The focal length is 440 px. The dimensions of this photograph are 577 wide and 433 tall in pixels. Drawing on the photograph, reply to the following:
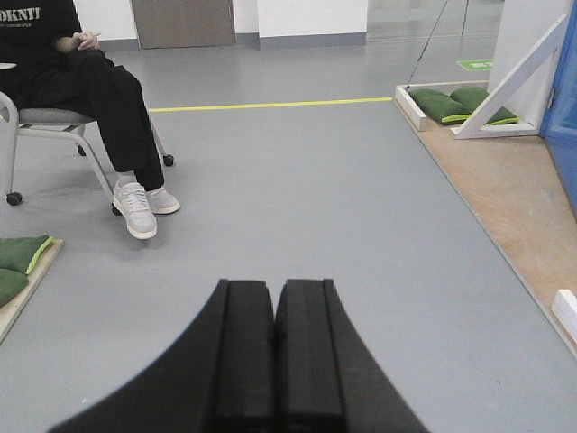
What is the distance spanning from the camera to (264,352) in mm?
105

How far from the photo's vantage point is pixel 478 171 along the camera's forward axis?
191.8cm

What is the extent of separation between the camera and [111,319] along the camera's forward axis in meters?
1.31

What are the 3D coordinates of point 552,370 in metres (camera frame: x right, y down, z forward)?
(0.666, 0.421, 1.092)

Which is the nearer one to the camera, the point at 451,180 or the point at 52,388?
the point at 52,388

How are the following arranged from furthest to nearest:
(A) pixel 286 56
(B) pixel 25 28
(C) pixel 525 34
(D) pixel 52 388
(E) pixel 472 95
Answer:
(A) pixel 286 56, (E) pixel 472 95, (C) pixel 525 34, (B) pixel 25 28, (D) pixel 52 388

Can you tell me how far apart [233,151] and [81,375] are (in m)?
1.33

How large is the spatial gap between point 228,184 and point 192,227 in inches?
13.16

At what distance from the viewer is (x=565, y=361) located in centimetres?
111.3

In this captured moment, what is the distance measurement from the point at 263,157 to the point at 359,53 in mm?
1979

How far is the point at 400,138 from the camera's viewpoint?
2.28 m

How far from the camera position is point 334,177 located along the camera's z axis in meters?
1.97

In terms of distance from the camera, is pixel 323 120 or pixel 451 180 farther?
pixel 323 120

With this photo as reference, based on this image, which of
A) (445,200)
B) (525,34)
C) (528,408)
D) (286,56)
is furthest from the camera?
(286,56)

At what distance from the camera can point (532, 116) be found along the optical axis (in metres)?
2.21

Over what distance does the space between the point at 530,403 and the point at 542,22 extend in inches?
70.29

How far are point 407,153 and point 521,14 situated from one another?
3.098 ft

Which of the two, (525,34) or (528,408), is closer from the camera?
(528,408)

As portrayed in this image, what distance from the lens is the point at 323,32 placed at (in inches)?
154.41

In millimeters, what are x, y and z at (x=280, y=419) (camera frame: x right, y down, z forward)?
(1, 44, 89)

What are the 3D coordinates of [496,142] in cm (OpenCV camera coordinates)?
(103.8, -25.7, 213.9)

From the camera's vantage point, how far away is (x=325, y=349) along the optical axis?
10.4cm

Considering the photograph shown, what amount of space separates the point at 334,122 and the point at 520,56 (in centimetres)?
98.6
